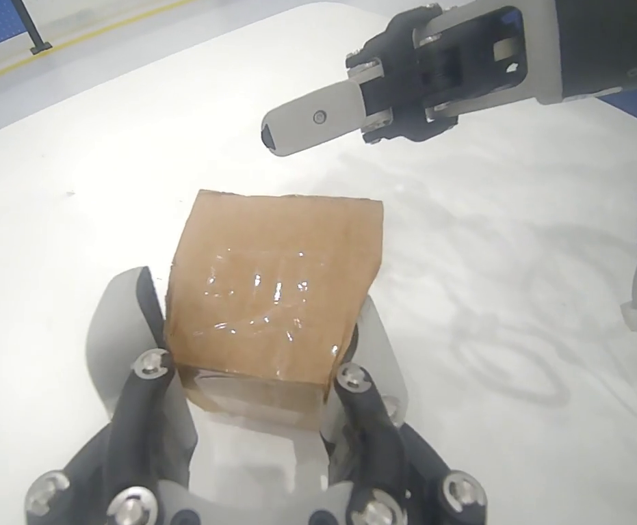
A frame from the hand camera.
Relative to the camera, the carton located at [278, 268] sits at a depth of 4.7 inches.
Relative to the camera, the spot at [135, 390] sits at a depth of 2.9 inches.
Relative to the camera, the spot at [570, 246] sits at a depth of 9.8 inches.
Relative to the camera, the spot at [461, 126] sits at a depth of 13.1 inches.
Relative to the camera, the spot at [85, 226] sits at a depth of 9.4 inches.
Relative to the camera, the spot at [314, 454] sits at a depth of 6.1 inches.
